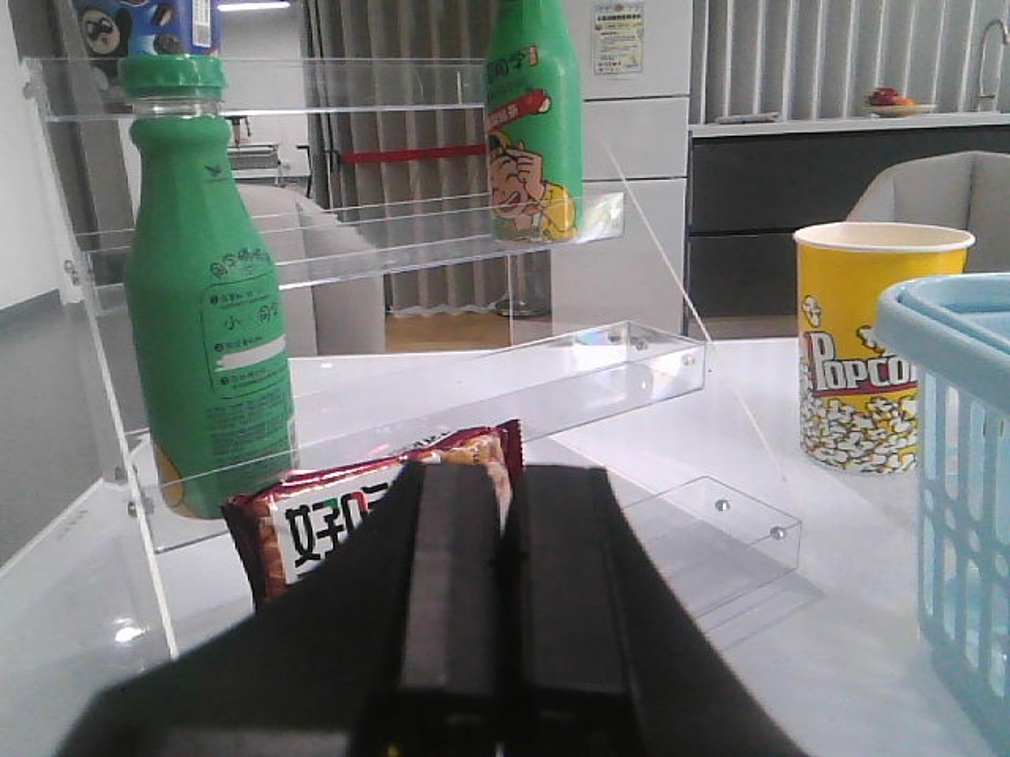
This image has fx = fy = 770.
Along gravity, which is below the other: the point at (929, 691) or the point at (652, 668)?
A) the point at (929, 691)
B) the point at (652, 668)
A
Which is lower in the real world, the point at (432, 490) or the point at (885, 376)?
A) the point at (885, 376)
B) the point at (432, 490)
A
